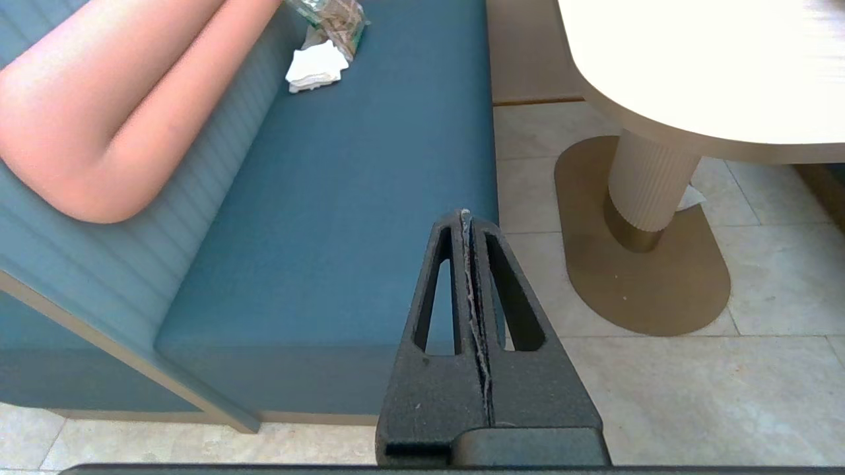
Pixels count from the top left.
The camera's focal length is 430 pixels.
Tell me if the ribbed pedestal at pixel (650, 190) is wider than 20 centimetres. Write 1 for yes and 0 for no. 1
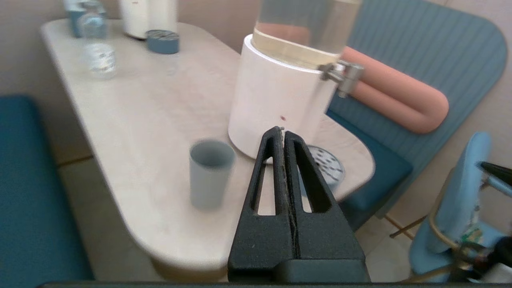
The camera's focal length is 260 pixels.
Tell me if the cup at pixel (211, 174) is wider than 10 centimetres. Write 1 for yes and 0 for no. 0
